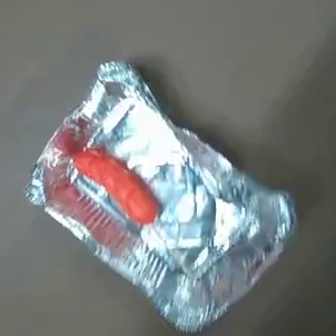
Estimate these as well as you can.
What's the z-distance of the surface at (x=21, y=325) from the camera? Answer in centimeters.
46.7 cm.
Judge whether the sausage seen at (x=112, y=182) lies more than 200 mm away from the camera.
Yes.
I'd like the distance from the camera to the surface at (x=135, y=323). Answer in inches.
18.1 in.
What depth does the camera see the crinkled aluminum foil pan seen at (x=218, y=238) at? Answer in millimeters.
421 mm.
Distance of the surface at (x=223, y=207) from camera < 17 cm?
No.
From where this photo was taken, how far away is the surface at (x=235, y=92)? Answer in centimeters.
42.6 cm.
